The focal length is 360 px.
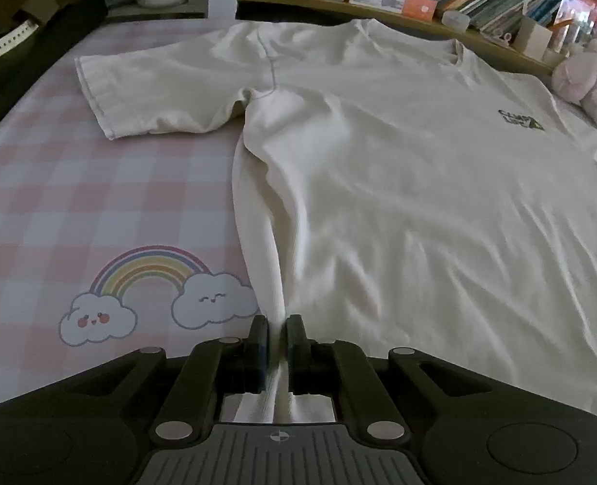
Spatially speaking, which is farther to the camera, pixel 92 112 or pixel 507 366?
pixel 92 112

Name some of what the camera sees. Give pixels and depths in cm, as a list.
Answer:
- cream T-shirt (401, 175): 25.4 cm
- pink checked table cover (63, 204): 19.4 cm

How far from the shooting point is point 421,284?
19.5 centimetres

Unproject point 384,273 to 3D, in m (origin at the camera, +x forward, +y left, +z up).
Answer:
(0.196, -0.048, -0.017)

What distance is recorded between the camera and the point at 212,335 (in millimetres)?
159

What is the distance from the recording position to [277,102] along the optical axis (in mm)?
269

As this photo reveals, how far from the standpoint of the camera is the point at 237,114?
0.882 feet

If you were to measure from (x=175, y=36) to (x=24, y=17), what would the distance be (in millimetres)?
197

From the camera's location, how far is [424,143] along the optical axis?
28.9cm

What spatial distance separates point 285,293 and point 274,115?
0.480 ft

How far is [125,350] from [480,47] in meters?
0.653

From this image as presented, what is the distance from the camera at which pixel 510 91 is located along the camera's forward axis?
425mm

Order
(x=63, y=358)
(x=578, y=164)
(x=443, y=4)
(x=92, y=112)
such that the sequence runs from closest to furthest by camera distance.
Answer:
(x=63, y=358) → (x=92, y=112) → (x=578, y=164) → (x=443, y=4)

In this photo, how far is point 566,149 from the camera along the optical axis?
36.1 centimetres

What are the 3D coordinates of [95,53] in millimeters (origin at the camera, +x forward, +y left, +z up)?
(338, 240, 226)

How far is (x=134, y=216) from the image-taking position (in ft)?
0.646

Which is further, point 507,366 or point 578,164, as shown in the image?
point 578,164

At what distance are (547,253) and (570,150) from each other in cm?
24.8
